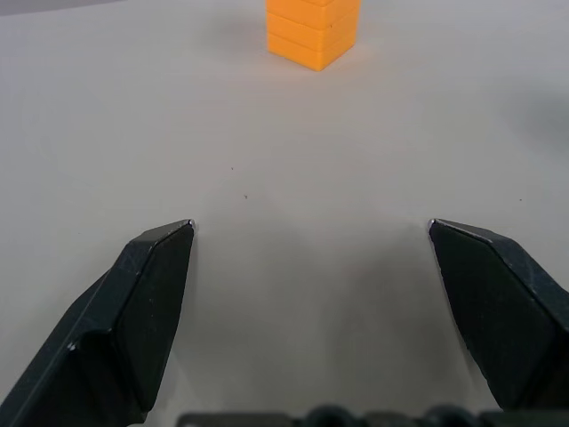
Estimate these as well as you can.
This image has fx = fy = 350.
**Question:** What's the z-distance of the orange-yellow cube at x=314, y=32 from the camera?
1) 0.151 metres 2) 0.088 metres 3) 0.051 metres 4) 0.030 metres
**Answer:** 1)

**Question:** Which of the spot at x=116, y=306 and the spot at x=272, y=274 is at the greater distance from the camera?
1) the spot at x=272, y=274 2) the spot at x=116, y=306
**Answer:** 1)

**Question:** Estimate the depth separation of the spot at x=348, y=254 relative to the spot at x=506, y=248.
1) 0.046 metres 2) 0.028 metres
**Answer:** 2)

**Question:** how far away is the spot at x=463, y=231 from the camera in this shot
1) 0.084 metres 2) 0.155 metres 3) 0.046 metres
**Answer:** 1)

**Question:** Does the spot at x=512, y=314 lie beyond 0.04 metres of the camera?
1) Yes 2) No
**Answer:** 1)

**Question:** Distance of the orange-yellow cube at x=314, y=32 relative to the spot at x=116, y=306?
1) 0.043 metres 2) 0.138 metres 3) 0.078 metres 4) 0.024 metres
**Answer:** 2)

